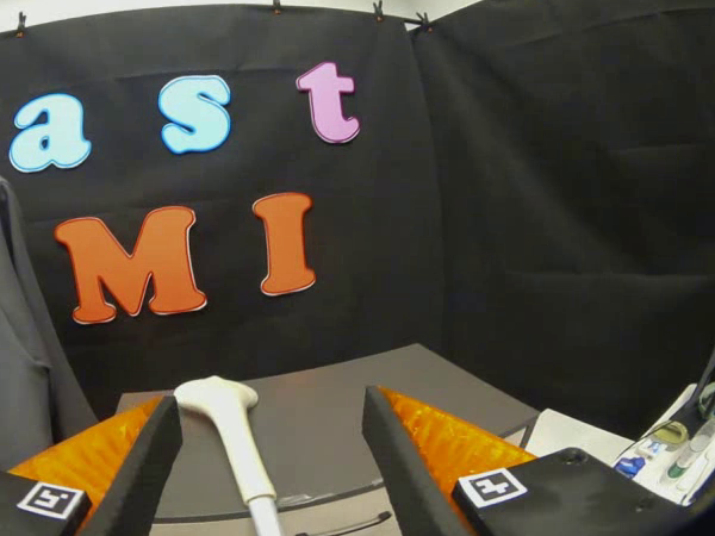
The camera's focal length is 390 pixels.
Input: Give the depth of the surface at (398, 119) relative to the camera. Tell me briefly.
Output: The surface at (398, 119) sits about 49.9 inches away.
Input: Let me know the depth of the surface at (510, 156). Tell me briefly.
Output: Close to 44.3 inches.
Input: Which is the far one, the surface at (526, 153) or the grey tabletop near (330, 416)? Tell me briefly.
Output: The surface at (526, 153), by depth.
